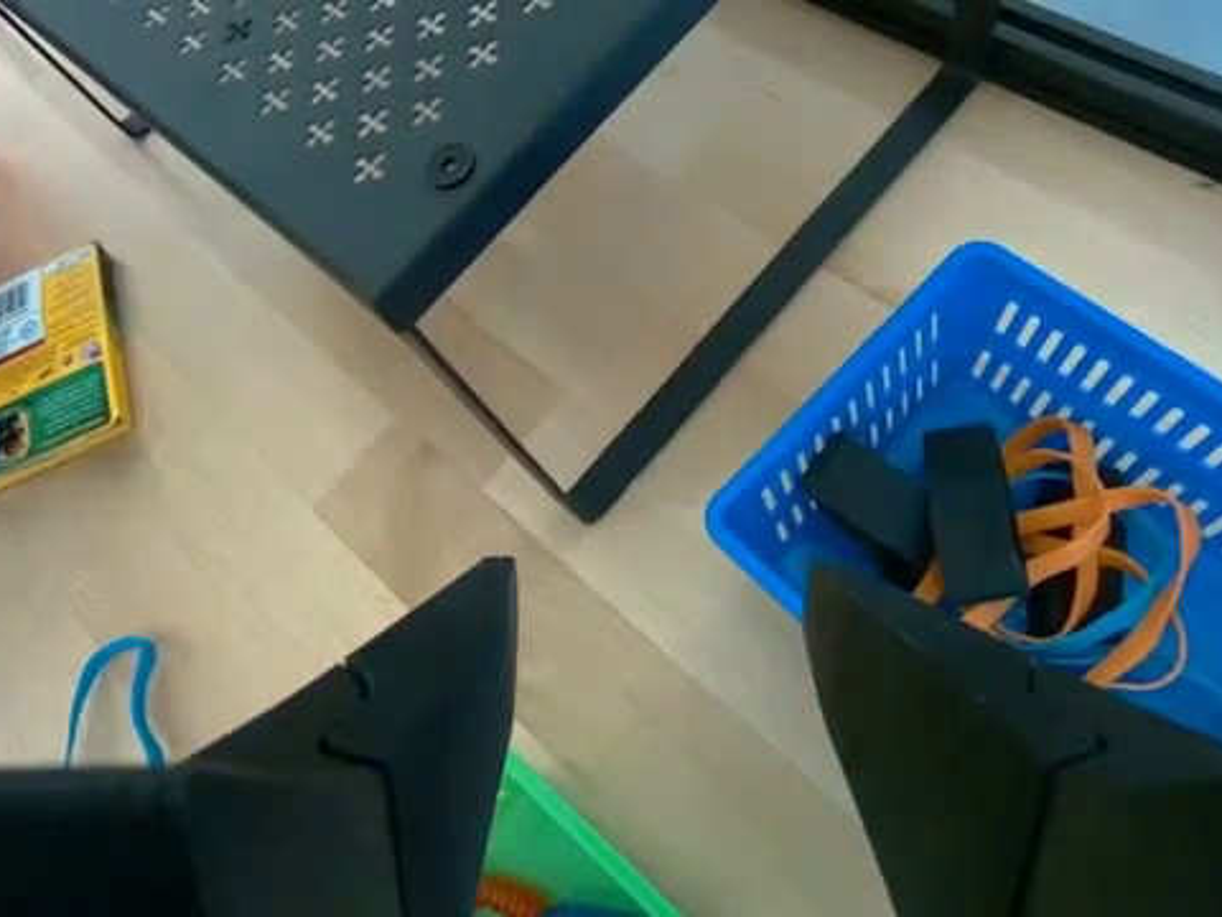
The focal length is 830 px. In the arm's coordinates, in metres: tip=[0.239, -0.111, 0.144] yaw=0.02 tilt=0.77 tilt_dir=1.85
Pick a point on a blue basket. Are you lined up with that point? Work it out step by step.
Blue basket: pixel (1001, 352)
Spot straight below the gripper: (755, 704)
Offset right in the image: about 0.081 m
Offset up in the image: about 0.097 m
Image right, in the arm's axes = (cos(yaw), sin(yaw)) = (cos(0.02), sin(0.02)) = (1.000, 0.020)
Image up, in the arm's axes = (-sin(yaw), cos(yaw)) = (-0.020, 1.000)
Move = offset right * image right + offset up * image up = 0.081 * (1.000, 0.020) + 0.097 * (-0.020, 1.000) = (0.079, 0.099) m
Target = tip + move = (0.239, -0.111) + (0.079, 0.099) = (0.318, -0.012) m
Distance to move = sqrt(0.079^2 + 0.099^2) = 0.127 m
Lined up (within 0.02 m)? 0.127 >= 0.02, so no
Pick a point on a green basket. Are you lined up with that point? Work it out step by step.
Green basket: pixel (551, 852)
Spot straight below the gripper: (755, 704)
Offset right in the image: about -0.063 m
Offset up in the image: about -0.043 m
Image right, in the arm's axes = (cos(yaw), sin(yaw)) = (cos(0.02), sin(0.02)) = (1.000, 0.020)
Image up, in the arm's axes = (-sin(yaw), cos(yaw)) = (-0.020, 1.000)
Move = offset right * image right + offset up * image up = -0.063 * (1.000, 0.020) + (-0.043) * (-0.020, 1.000) = (-0.062, -0.044) m
Target = tip + move = (0.239, -0.111) + (-0.062, -0.044) = (0.177, -0.155) m
Distance to move = sqrt((-0.062)^2 + (-0.044)^2) = 0.076 m
Lined up (within 0.02 m)? 0.076 >= 0.02, so no
